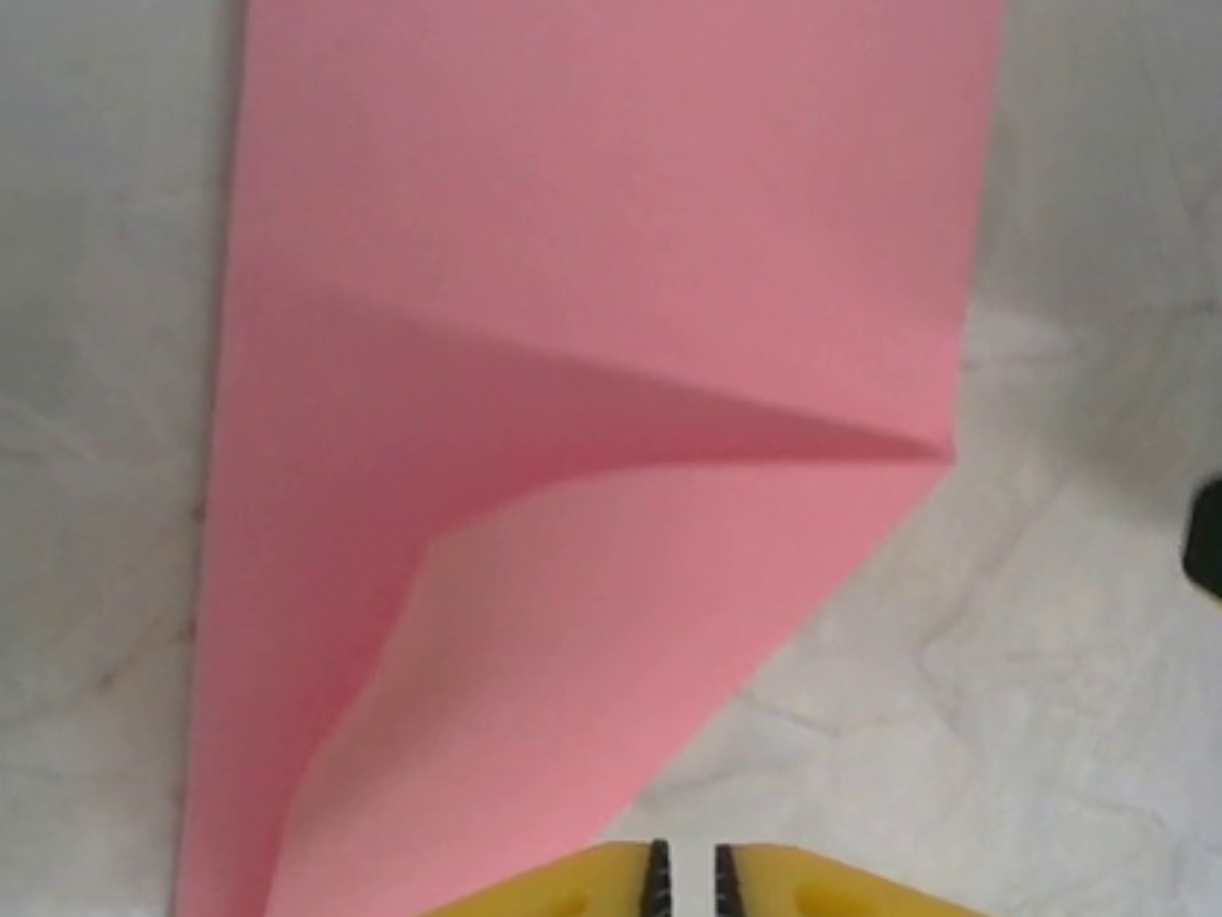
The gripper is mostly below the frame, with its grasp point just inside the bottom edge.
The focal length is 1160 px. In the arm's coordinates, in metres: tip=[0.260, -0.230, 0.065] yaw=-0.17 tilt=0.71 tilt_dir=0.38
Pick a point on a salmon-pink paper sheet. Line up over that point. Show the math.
Salmon-pink paper sheet: at (619, 39)
Spot straight below the gripper: (439, 739)
Gap right in the picture ≈ 0.025 m
Gap up in the picture ≈ 0.080 m
Picture right, in the arm's axes = (cos(yaw), sin(yaw)) = (cos(-0.17), sin(-0.17)) = (0.986, -0.169)
Picture up, in the arm's axes = (-sin(yaw), cos(yaw)) = (0.169, 0.986)
Move = gap right * picture right + gap up * picture up = 0.025 * (0.986, -0.169) + 0.080 * (0.169, 0.986) = (0.038, 0.075) m
New position = tip + move = (0.260, -0.230) + (0.038, 0.075) = (0.298, -0.155) m
Length of the move = sqrt(0.038^2 + 0.075^2) = 0.084 m
Lined up already (within 0.02 m)? 0.084 >= 0.02, so no
